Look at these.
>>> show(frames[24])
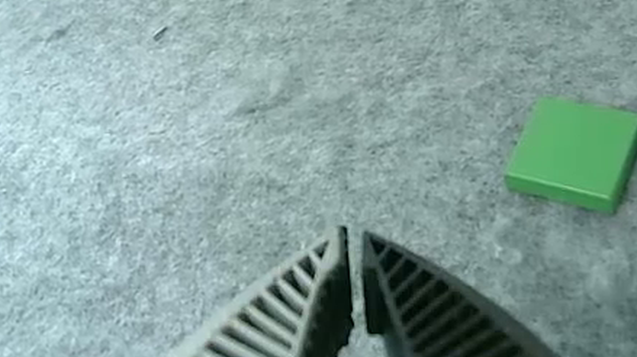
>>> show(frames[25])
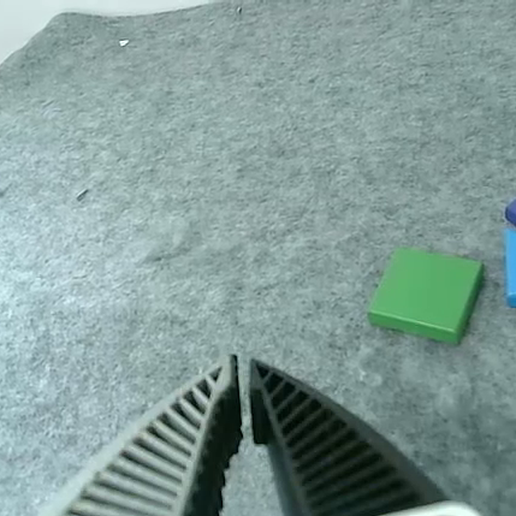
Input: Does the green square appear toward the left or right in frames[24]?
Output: Right
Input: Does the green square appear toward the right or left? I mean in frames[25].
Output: Right
